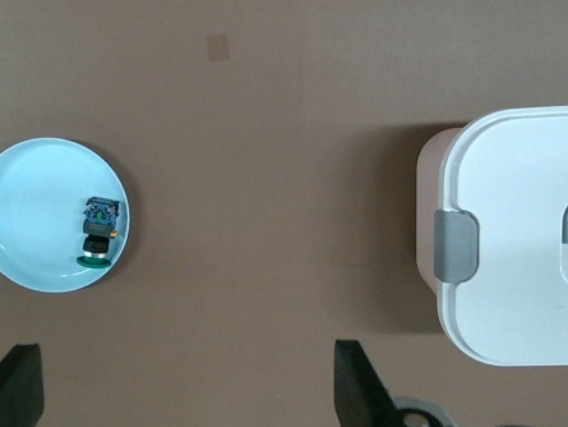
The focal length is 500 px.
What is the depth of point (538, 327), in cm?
44.3
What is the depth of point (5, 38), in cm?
56.9
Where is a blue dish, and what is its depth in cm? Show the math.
Position in the image: (21, 220)
Endpoints: (51, 138), (51, 292)
Size in pixels = 292 − 138 = 154 px
Physical size ≈ 18.3 cm
Depth = focal length × physical size / size in pixels = 500 × 18.3 / 154 = 59.4 cm
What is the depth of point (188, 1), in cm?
56.1
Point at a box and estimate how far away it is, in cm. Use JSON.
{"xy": [538, 234], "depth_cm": 43.3}
